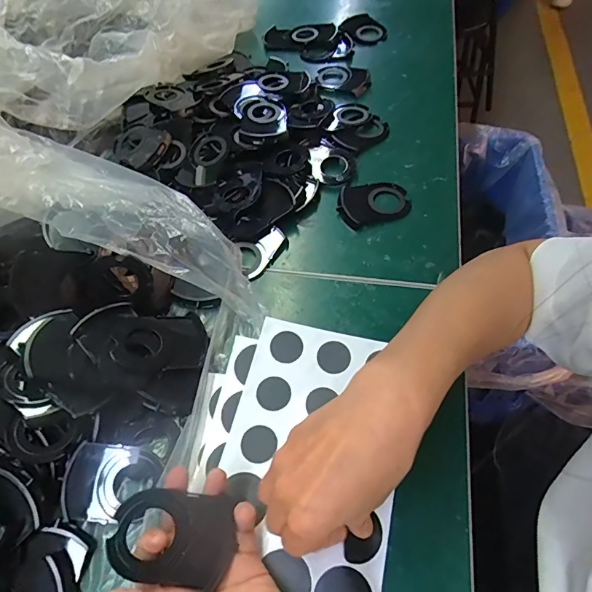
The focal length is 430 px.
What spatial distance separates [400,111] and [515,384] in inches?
18.88

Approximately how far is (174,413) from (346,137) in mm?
377

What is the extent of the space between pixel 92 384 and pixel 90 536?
0.367 ft

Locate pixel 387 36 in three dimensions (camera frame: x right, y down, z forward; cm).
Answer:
(13.6, -38.7, 64.1)

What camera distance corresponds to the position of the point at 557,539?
35.8 cm

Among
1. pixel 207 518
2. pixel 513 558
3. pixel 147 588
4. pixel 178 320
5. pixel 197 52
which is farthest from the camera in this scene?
pixel 197 52

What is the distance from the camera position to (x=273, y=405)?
1.193 feet

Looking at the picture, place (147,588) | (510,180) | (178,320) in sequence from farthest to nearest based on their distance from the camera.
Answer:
(510,180), (178,320), (147,588)

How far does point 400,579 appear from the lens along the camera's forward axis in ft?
0.97

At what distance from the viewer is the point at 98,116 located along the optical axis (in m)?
0.53

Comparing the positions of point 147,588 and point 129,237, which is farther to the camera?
point 129,237

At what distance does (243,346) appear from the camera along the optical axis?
0.39m

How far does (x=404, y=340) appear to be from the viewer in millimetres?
278

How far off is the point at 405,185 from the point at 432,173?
3.6 centimetres

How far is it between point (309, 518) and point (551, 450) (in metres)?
0.43

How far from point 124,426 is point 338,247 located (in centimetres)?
26.8

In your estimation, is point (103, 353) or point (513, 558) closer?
point (103, 353)

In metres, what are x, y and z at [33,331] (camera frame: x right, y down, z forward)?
(-0.214, 0.029, 0.351)

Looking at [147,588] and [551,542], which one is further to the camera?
[551,542]

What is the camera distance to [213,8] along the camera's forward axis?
0.61 m

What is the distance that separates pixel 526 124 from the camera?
1.66m

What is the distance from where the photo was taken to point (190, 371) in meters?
0.37

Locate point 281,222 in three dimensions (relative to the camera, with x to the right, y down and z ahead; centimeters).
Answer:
(-1.6, -8.1, 47.1)
